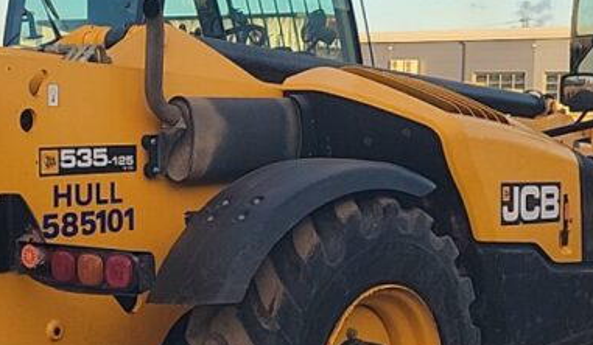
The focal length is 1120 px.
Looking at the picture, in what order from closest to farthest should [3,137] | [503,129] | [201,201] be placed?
[3,137] → [201,201] → [503,129]

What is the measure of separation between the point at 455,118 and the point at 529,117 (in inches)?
60.3

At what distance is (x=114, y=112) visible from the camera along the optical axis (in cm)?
343

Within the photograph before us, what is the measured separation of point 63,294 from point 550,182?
2.16 metres

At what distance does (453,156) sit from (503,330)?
0.70 m

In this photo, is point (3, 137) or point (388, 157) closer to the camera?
point (3, 137)

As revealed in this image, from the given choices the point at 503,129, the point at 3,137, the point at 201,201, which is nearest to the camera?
the point at 3,137

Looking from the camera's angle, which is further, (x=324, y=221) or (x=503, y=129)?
(x=503, y=129)

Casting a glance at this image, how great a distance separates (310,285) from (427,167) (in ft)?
3.27

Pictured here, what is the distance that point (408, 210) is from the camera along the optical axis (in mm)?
3774

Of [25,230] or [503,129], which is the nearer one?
[25,230]

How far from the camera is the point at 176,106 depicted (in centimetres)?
352

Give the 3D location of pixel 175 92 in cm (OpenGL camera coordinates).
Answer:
(-39, 26, -363)

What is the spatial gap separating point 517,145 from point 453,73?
44.3 meters

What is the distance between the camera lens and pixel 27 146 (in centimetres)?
321

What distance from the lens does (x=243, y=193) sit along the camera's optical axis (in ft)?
11.2

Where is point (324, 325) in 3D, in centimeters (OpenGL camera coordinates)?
(8, -46, -339)

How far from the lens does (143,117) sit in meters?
3.53

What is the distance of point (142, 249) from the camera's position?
3.54 m

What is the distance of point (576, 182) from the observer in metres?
4.78

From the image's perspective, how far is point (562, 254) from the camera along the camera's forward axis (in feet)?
15.2

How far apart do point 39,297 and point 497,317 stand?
181 centimetres

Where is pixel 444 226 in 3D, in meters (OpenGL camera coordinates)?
(0.55, -0.20, -4.27)
